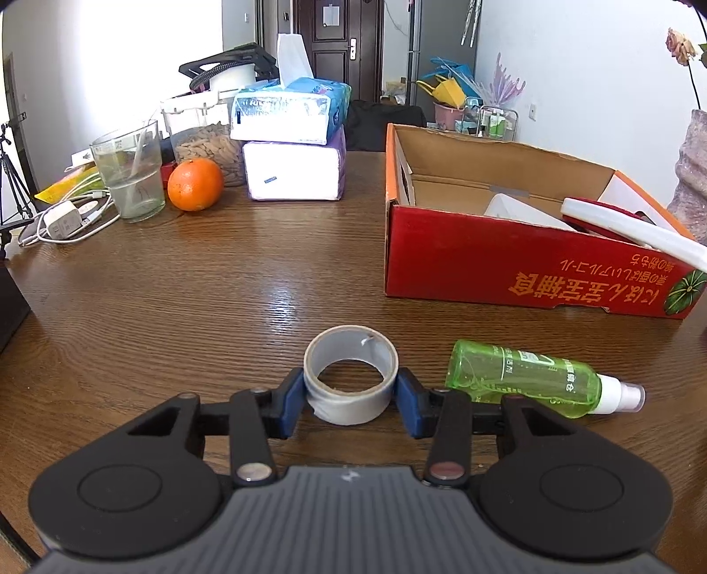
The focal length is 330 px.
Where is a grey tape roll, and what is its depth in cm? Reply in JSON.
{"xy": [349, 404], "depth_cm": 13.1}
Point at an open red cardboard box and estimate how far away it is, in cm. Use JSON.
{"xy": [508, 261], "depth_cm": 19.0}
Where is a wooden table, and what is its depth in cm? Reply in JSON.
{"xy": [221, 287], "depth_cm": 23.3}
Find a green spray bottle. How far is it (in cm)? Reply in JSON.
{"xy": [526, 380], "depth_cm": 14.1}
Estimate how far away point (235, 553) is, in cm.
3.6
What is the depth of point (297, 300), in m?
0.224
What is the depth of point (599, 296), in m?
0.201
